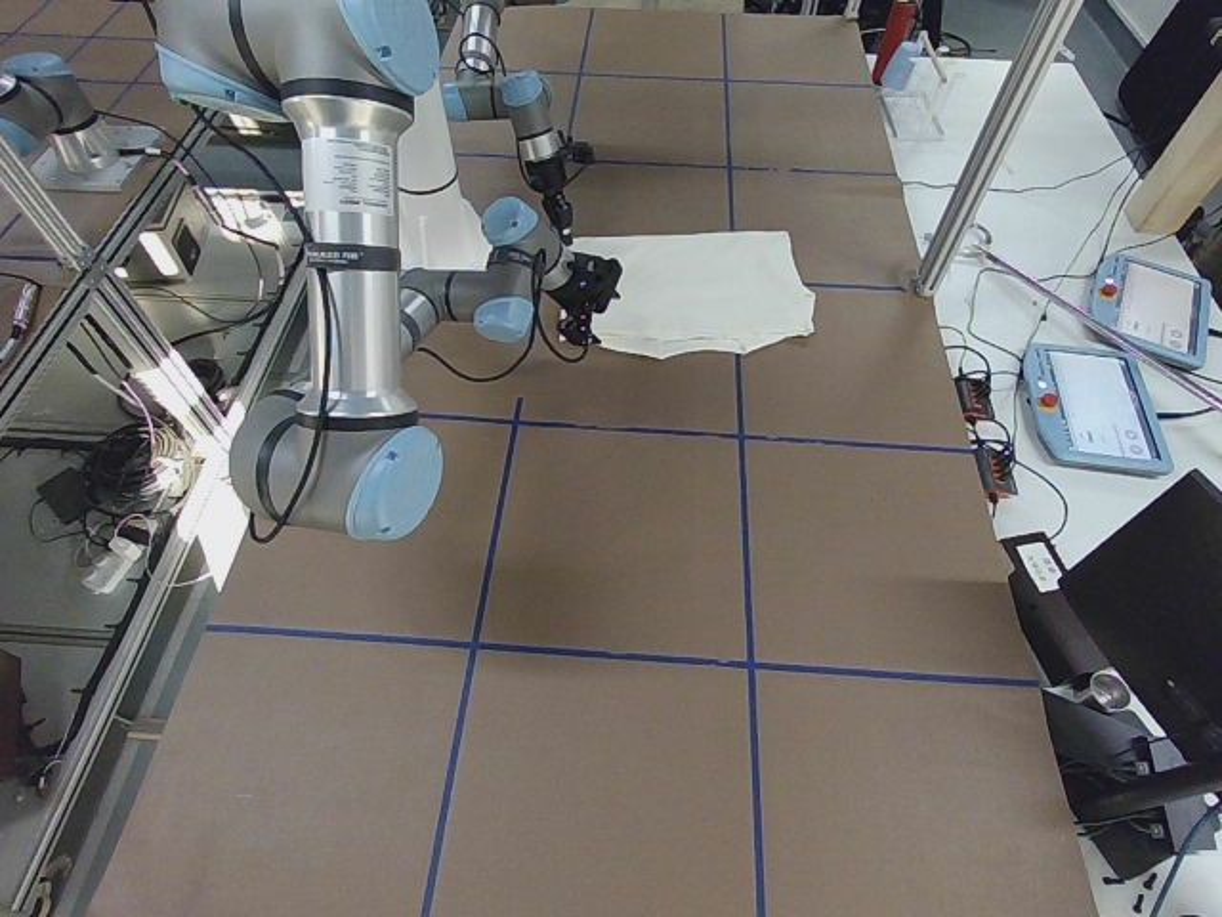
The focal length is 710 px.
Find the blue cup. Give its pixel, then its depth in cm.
(896, 73), 196.2 cm
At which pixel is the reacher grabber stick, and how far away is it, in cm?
(972, 249), 166.1 cm
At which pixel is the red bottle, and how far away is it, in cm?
(898, 27), 197.7 cm
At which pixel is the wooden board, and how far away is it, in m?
(1184, 170), 1.590 m
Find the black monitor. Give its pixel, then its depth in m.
(1152, 593), 0.861 m
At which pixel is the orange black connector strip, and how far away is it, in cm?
(995, 459), 127.4 cm
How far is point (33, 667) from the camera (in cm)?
169.8
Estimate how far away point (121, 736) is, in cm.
173.9
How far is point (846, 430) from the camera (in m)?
1.243
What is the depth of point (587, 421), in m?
1.250
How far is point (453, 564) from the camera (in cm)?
109.1
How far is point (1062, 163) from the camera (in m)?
1.881
